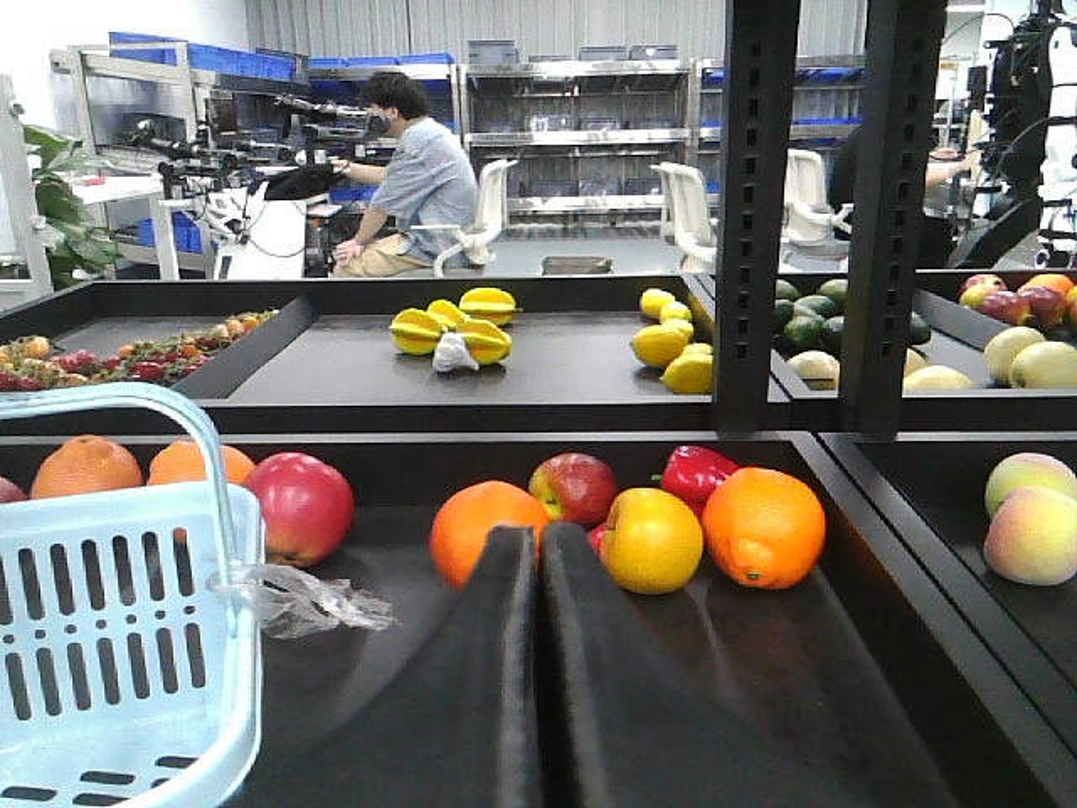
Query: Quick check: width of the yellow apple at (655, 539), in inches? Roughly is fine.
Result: 3 inches
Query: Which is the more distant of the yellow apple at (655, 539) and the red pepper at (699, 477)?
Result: The red pepper
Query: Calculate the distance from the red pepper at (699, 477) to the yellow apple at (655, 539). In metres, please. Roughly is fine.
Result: 0.13 metres
